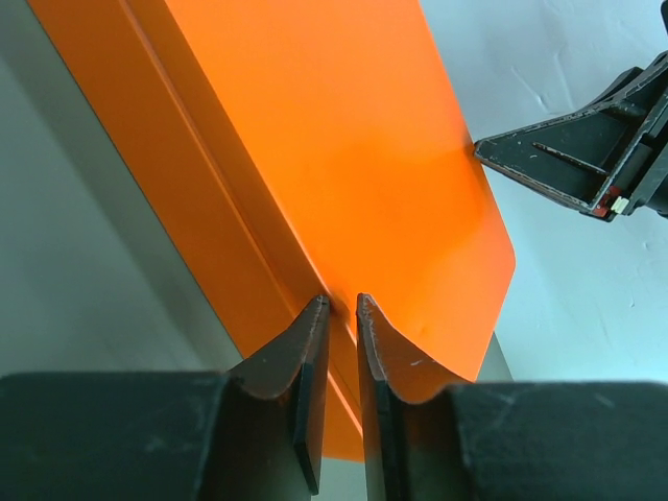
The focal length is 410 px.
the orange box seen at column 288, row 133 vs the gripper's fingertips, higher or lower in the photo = higher
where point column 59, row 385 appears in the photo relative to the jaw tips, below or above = below
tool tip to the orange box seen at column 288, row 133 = 6 cm
